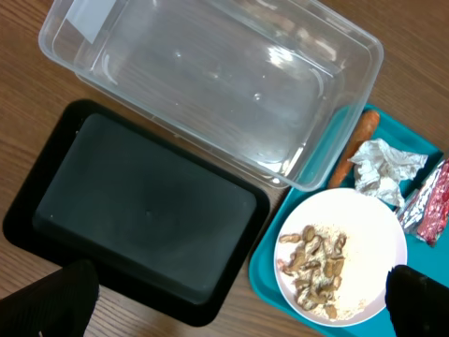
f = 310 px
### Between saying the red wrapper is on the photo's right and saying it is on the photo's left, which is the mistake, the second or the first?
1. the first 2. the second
2. the second

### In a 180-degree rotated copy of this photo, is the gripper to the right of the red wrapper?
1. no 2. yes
2. yes

